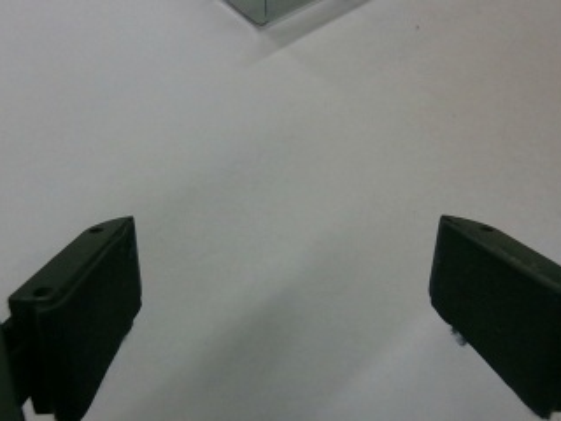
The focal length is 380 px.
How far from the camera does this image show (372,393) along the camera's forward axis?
5.37 inches

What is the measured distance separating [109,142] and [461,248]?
170 mm

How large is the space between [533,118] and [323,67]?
113 millimetres

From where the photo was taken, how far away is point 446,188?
0.181m

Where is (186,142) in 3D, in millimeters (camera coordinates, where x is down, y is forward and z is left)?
(-34, 191, 48)

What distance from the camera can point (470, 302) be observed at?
0.088 meters

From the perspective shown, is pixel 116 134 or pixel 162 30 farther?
pixel 162 30

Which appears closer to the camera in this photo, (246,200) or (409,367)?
(409,367)

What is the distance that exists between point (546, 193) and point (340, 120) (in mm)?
100

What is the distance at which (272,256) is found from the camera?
0.529 feet

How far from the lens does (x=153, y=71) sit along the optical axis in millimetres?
218

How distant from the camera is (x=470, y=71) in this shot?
0.221m

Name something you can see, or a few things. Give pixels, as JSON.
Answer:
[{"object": "clear box", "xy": [262, 7]}]

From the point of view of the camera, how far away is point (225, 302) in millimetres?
151

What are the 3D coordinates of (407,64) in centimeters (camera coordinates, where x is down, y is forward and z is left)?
(-8.4, 22.3, -7.3)

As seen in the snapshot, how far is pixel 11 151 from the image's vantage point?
0.186 meters

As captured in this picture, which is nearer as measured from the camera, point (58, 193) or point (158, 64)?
point (58, 193)

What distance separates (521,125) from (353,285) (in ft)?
0.417
